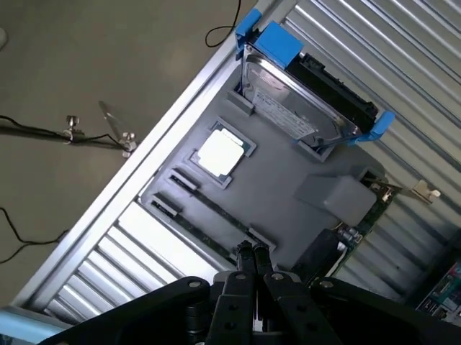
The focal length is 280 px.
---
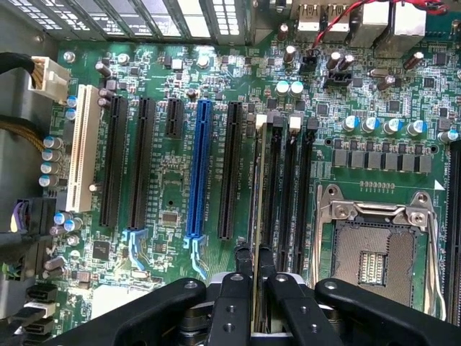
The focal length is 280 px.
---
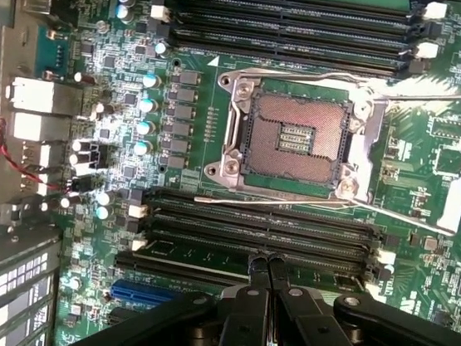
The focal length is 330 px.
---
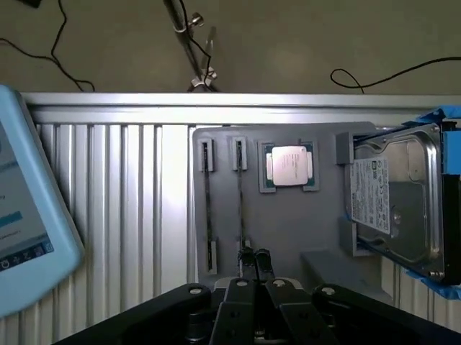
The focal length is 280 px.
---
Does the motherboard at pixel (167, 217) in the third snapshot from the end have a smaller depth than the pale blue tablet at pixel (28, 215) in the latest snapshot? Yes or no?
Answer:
yes
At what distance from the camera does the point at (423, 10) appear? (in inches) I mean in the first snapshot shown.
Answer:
around 13.0 in
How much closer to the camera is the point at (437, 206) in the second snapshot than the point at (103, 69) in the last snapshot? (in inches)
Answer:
40.7 in
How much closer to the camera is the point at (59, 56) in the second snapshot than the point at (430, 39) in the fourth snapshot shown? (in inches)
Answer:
39.2 in
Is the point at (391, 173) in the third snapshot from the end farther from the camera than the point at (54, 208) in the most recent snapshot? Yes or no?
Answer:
no
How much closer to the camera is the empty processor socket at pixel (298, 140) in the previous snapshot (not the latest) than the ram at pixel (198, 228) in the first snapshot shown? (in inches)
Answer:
5.5 in
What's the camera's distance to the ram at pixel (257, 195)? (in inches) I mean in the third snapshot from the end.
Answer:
around 7.4 in
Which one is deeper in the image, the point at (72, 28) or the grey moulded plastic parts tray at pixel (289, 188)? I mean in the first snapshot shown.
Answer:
the point at (72, 28)
